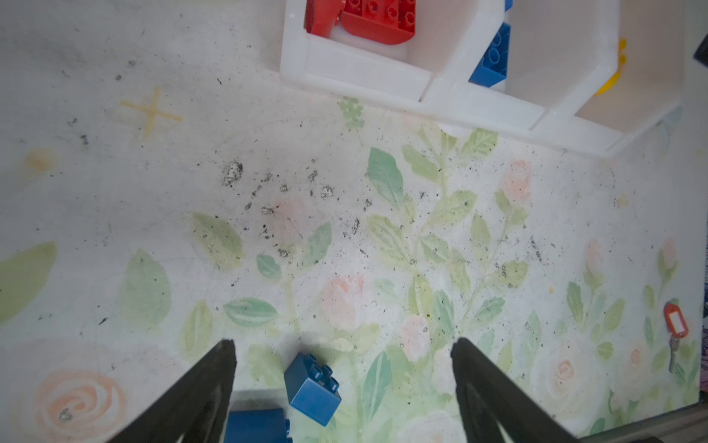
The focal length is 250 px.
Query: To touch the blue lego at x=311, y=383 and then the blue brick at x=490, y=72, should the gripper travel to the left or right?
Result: right
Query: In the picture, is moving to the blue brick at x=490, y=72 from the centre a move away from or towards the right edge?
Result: towards
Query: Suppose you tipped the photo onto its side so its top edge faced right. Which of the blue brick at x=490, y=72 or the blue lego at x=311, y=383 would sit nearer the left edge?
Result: the blue lego
